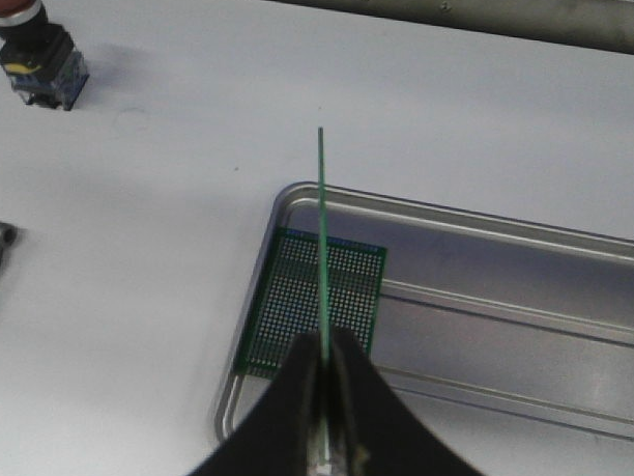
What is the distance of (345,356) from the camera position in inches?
3.87

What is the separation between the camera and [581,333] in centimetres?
25.5

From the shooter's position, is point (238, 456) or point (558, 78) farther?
point (558, 78)

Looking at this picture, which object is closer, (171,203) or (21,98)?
(171,203)

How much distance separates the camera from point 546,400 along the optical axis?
0.239m

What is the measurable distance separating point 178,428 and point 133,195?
0.132m

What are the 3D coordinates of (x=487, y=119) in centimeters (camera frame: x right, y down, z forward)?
(10.9, -7.5, 32.6)

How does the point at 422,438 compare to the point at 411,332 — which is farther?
the point at 411,332

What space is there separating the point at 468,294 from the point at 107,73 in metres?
0.266

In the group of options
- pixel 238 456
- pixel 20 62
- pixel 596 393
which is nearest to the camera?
pixel 238 456

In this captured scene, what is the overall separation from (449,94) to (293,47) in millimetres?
112

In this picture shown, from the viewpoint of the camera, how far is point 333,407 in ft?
0.320

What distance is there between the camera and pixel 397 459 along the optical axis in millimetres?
67

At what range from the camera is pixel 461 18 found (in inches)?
14.43

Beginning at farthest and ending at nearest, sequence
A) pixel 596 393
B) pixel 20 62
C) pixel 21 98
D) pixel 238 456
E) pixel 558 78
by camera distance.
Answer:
pixel 558 78, pixel 21 98, pixel 20 62, pixel 596 393, pixel 238 456

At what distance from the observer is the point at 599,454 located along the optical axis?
0.227 m

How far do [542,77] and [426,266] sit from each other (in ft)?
0.561

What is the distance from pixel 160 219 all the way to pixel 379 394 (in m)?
0.224

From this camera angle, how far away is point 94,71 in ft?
1.106

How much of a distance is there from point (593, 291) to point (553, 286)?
2.0cm

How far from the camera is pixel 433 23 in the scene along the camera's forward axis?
1.230ft

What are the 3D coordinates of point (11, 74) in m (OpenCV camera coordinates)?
(-0.175, -0.094, 0.293)

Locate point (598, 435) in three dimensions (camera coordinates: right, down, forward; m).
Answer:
(0.126, 0.088, 0.232)
